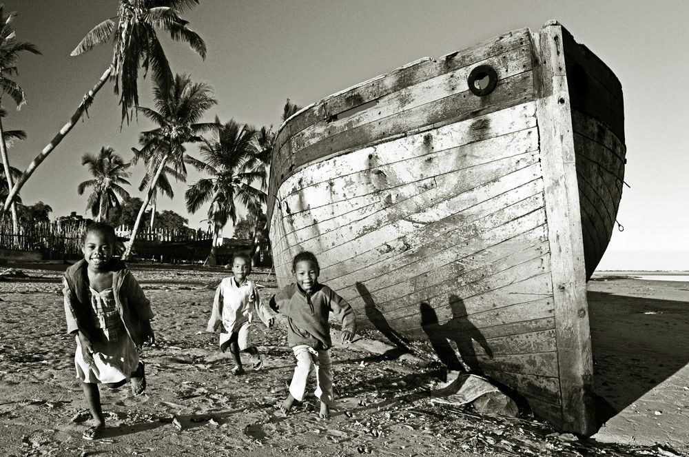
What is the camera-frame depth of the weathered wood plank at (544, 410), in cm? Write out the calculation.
Edge pixels: (525, 398), (562, 417)
Physical span across the line of sight ≈ 29.8 cm
Span in the image = √((562 − 525)² + (417 − 398)²) = 42 px
Focal length ≈ 430 px
Distance = focal length × physical span / span in the image = 430 × 29.8 / 42 = 305.1 cm
